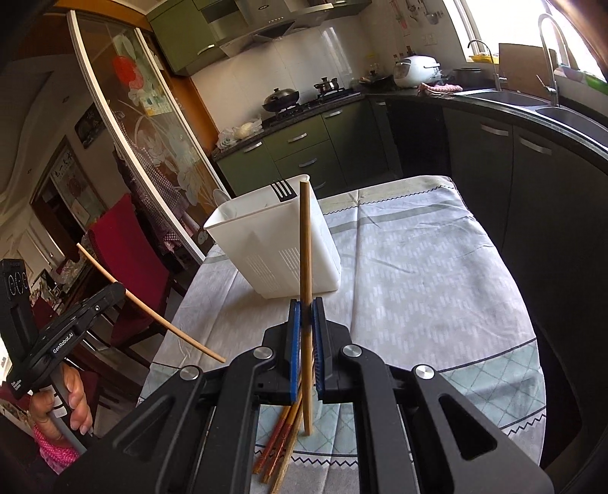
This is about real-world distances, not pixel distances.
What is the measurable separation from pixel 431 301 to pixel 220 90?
91.94 inches

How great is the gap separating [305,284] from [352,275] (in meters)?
0.23

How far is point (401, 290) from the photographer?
0.939ft

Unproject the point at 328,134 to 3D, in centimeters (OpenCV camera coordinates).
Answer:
(19.7, -88.2, 161.7)

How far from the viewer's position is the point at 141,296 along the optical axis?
0.97 m

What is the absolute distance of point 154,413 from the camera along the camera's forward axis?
0.149 feet

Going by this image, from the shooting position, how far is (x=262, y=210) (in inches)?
9.77

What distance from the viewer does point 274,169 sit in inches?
68.87

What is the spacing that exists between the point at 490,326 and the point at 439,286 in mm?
89

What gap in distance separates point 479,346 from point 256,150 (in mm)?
1770

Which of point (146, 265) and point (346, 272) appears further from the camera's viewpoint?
point (146, 265)

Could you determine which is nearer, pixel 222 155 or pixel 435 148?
pixel 435 148

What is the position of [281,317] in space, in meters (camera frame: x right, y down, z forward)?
(-0.031, 0.098, 0.337)

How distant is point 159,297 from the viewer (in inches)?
44.54

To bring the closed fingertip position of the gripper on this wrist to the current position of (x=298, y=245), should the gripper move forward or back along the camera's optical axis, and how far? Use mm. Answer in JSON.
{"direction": "forward", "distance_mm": 149}

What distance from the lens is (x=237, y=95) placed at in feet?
5.82

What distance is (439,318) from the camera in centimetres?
23.4

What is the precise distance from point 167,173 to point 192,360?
1.03m

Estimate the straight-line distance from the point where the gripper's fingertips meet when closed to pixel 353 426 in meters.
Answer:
0.16

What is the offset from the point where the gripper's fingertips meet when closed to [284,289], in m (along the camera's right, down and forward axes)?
(-0.028, 0.022, 0.220)

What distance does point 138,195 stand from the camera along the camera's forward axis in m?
1.04

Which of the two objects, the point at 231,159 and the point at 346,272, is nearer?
the point at 346,272

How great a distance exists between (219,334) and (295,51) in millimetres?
2317

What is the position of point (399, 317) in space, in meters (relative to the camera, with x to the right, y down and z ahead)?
(0.118, 0.081, 0.260)

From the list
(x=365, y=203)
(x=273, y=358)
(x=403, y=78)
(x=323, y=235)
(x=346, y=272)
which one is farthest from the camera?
(x=403, y=78)

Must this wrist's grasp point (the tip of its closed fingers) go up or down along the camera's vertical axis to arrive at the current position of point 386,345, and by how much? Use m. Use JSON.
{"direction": "down", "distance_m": 0.071}

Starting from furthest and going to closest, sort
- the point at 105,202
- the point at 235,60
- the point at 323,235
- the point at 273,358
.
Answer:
the point at 105,202, the point at 235,60, the point at 323,235, the point at 273,358
